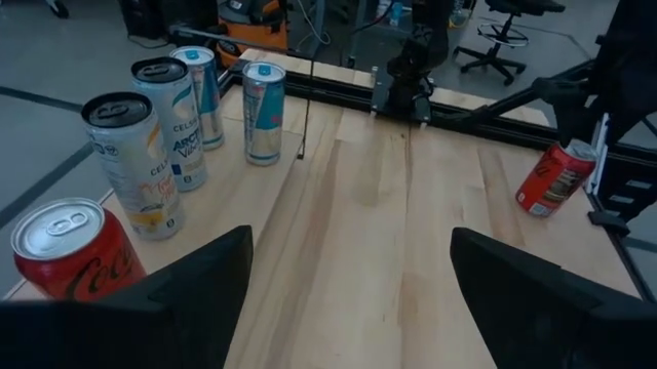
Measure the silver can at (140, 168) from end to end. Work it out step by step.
Real size ≈ 15.7 cm
Edges: (108, 94), (170, 235)
Size in pixels = sqrt((170 - 108)^2 + (235 - 94)^2) = 154 px
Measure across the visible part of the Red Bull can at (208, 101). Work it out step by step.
Real size ≈ 13.7 cm
Edges: (188, 46), (223, 142)
Size in pixels = sqrt((223 - 188)^2 + (142 - 46)^2) = 102 px
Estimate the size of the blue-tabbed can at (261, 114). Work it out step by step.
Real size ≈ 13.9 cm
Edges: (260, 164), (264, 61)
Size in pixels = sqrt((264 - 260)^2 + (164 - 61)^2) = 103 px
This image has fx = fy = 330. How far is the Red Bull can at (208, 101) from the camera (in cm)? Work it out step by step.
Depth = focal length * real size / size in pixels = 330 * 13.7 / 102 = 44.3 cm
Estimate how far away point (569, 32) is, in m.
3.818
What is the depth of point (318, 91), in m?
0.720
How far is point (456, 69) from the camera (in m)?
3.069
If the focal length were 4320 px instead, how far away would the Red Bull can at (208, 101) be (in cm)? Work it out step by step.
Depth = focal length * real size / size in pixels = 4320 * 13.7 / 102 = 580.2 cm
